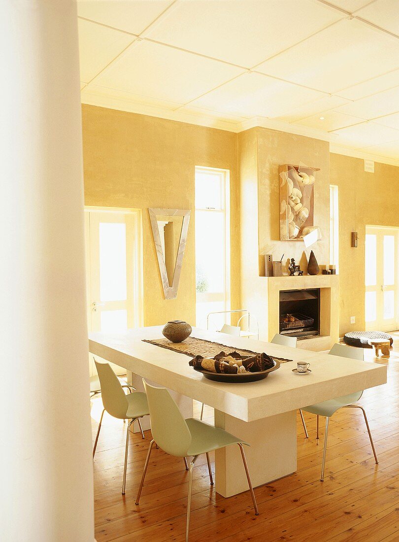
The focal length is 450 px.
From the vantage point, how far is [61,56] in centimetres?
163

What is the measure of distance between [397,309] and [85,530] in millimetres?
8342

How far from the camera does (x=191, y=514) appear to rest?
8.20 ft

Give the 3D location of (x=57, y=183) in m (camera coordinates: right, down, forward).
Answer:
(-0.52, -0.32, 1.64)

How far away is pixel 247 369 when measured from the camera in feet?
8.02

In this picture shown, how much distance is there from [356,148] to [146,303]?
467 centimetres

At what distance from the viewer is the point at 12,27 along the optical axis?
1.53m

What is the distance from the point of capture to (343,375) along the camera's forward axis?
250 centimetres

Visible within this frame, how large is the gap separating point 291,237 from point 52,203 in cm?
498

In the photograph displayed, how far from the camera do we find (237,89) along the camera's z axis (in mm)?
4969

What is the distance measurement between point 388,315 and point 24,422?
326 inches

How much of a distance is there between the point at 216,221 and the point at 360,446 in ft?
12.0

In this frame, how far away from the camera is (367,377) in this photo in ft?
8.45

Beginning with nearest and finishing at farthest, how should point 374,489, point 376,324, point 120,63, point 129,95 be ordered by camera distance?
1. point 374,489
2. point 120,63
3. point 129,95
4. point 376,324

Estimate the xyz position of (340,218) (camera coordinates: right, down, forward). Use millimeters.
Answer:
(2392, -892, 7598)

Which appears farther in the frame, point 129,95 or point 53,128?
point 129,95

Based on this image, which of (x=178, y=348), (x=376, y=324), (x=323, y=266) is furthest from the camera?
(x=376, y=324)

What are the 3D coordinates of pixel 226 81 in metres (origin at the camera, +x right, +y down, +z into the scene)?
(0.29, -2.01, 4.75)

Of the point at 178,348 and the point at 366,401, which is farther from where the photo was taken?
the point at 366,401

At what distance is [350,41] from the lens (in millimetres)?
3875

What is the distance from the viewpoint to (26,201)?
5.16ft

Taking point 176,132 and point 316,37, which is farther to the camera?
point 176,132

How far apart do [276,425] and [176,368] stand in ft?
2.49
